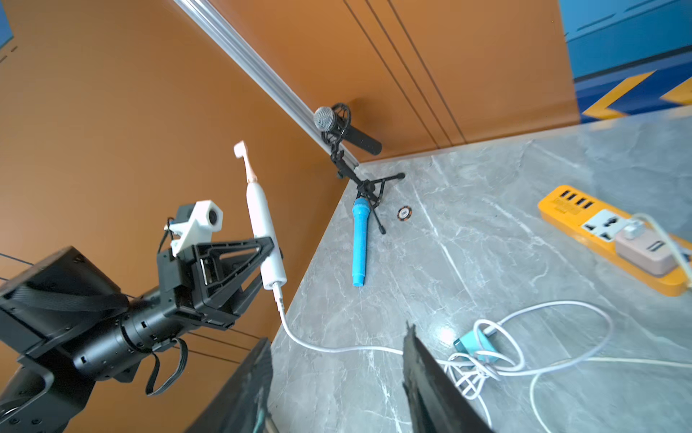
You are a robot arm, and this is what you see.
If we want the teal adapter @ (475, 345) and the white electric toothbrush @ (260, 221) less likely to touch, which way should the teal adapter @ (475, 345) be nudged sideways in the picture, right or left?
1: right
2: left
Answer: 1
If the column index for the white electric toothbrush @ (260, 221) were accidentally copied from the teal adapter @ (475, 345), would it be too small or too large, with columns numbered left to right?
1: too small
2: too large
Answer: 2
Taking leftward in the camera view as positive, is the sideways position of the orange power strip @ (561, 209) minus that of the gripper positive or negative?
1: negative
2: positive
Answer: 1
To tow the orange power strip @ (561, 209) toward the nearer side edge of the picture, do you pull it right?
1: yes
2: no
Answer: 1
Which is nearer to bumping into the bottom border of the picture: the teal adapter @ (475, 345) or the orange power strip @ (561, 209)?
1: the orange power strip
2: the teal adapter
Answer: 2
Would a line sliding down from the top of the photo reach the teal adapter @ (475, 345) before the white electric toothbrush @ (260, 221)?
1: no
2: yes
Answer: 1
